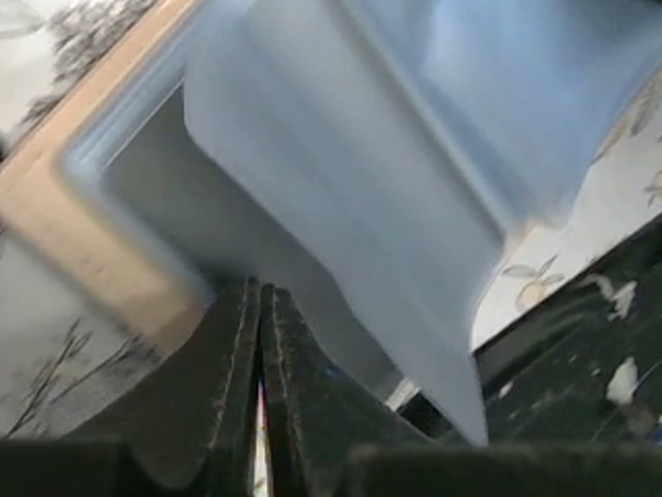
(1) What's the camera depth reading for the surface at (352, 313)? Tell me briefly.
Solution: Roughly 17.9 cm from the viewpoint.
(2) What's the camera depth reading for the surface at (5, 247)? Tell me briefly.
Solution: Roughly 13.3 cm from the viewpoint.
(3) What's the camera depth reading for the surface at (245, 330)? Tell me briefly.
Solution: Roughly 11.7 cm from the viewpoint.
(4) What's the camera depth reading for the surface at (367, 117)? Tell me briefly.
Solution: Roughly 16.0 cm from the viewpoint.
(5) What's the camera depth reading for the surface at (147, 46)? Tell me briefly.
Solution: Roughly 13.5 cm from the viewpoint.
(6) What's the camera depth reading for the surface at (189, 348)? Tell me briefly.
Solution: Roughly 10.7 cm from the viewpoint.
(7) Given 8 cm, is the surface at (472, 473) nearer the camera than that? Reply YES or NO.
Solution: YES.
